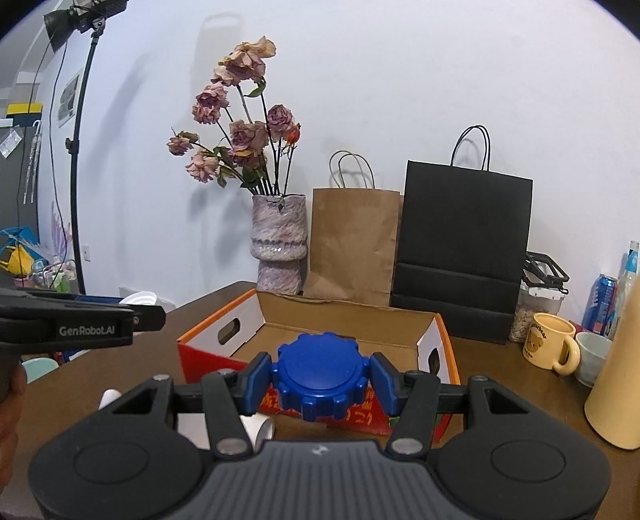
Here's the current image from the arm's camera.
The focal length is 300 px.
| the surface at x=277, y=201 depth (mm) | 619 |
| depth reading for the box at x=424, y=320 (mm) | 480 |
| the surface at x=107, y=352 depth (mm) | 405 |
| the blue lid at x=323, y=375 range from camera (mm) | 133 |
| 3D distance between the surface at x=365, y=87 and the box at x=424, y=320 (mm) | 552 |
| the surface at x=527, y=224 vs the surface at x=184, y=293 nearer | surface at x=527, y=224 |
| farthest of the surface at x=419, y=397 and the surface at x=365, y=87 | surface at x=365, y=87 |
| range to the surface at x=272, y=426 (mm) | 282 |
